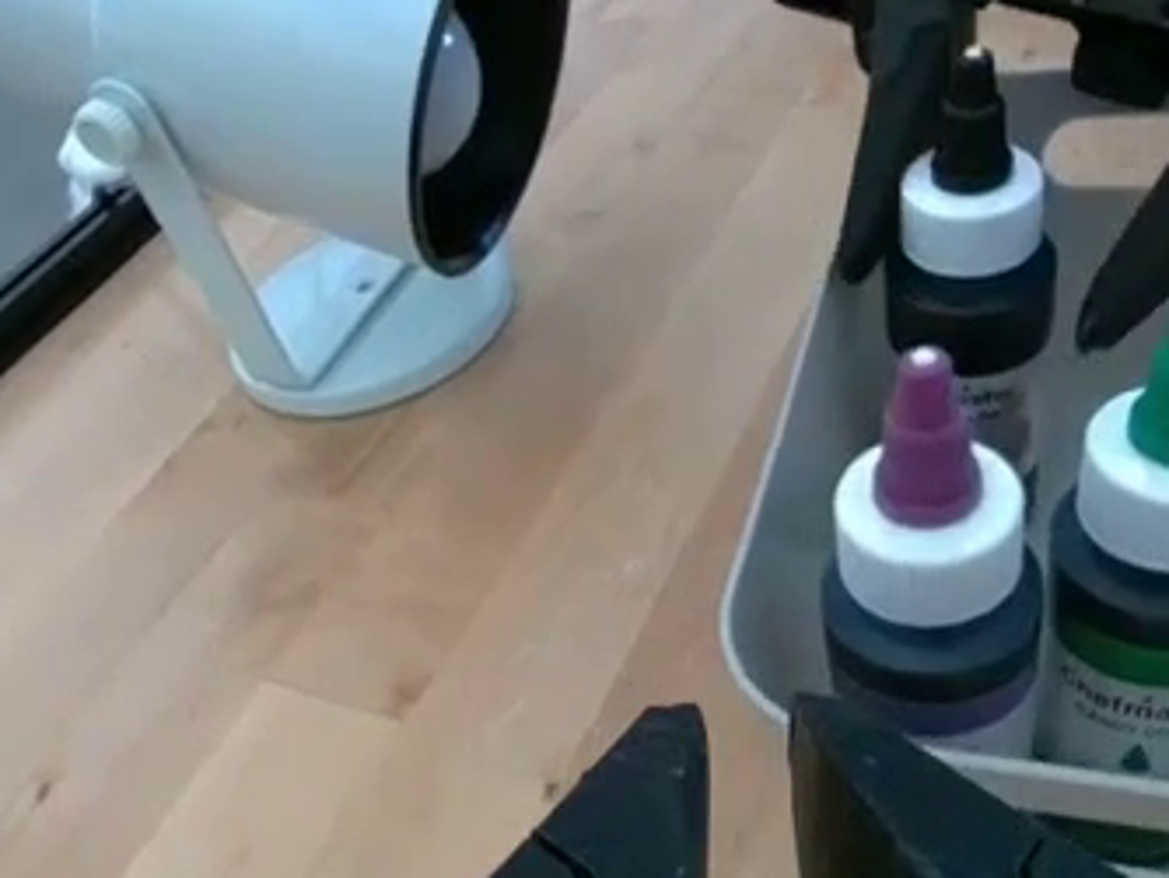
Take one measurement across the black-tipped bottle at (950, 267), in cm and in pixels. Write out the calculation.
True size ~ 3.3 cm
Edge pixels: (887, 263), (1054, 276)
Apparent size = sqrt((1054 - 887)**2 + (276 - 263)**2) = 168 px
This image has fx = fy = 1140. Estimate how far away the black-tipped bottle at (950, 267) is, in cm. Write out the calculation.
Distance from the camera = focal length * true size / apparent size = 1140 * 3.3 / 168 = 22.4 cm
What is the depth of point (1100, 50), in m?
0.246
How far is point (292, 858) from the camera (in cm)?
26.5
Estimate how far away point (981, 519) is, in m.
0.160
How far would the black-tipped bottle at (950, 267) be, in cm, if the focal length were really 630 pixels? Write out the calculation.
Distance from the camera = focal length * true size / apparent size = 630 * 3.3 / 168 = 12.4 cm
